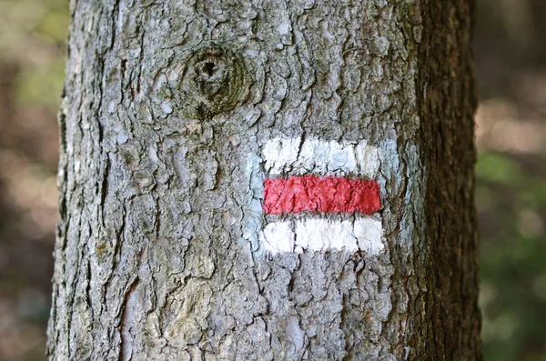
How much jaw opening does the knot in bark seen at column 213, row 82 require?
Approximately 0.058 m.

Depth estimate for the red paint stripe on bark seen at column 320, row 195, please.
Approximately 0.687 m.

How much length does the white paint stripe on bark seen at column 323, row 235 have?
Approximately 0.104 m.

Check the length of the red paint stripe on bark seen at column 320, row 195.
Approximately 0.098 m.

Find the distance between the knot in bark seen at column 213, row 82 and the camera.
Approximately 0.689 m.

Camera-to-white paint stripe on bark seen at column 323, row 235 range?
Approximately 0.682 m.

